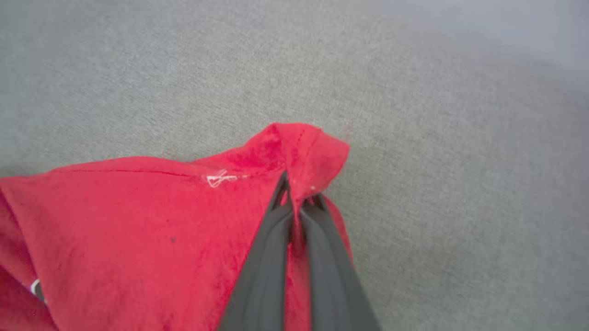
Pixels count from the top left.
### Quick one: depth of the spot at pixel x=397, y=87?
20.4 cm

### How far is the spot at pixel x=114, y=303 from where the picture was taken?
13.8 cm

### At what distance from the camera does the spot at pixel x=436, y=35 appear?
22.6 cm

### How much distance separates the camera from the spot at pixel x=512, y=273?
16.2 cm

